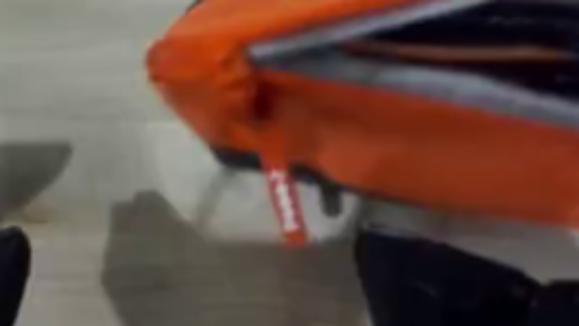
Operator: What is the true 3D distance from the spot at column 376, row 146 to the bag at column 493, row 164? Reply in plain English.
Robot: About 3.4 centimetres apart.
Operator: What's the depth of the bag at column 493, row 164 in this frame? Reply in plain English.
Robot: Close to 21.4 centimetres.
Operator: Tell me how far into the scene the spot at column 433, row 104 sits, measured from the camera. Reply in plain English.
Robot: 19.8 centimetres, roughly.
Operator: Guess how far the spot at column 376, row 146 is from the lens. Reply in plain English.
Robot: Looks like 22.5 centimetres.
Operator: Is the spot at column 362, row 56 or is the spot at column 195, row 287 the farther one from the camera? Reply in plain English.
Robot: The spot at column 195, row 287 is the farther one.
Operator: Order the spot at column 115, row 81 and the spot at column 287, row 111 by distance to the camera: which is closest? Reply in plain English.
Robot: The spot at column 287, row 111 is nearer.
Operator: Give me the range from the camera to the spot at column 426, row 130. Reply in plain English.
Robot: Roughly 21.0 centimetres.
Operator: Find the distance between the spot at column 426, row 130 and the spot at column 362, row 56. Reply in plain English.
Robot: It comes to 2.8 centimetres.
